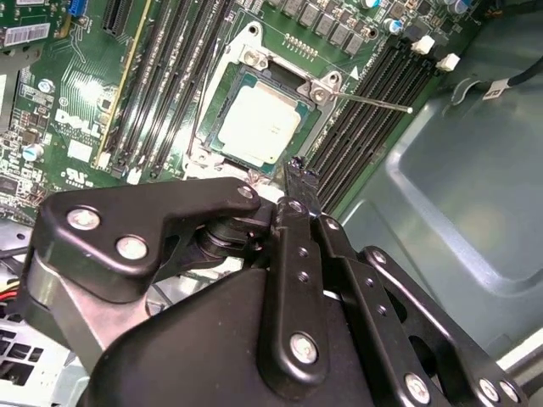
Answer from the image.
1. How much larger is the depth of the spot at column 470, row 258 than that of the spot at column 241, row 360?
Approx. 92 millimeters.
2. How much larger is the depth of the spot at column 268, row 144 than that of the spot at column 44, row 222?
Approx. 151 millimeters.
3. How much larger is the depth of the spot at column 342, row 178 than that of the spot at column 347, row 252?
Approx. 128 millimeters.
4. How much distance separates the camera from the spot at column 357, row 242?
Approx. 233 millimeters.
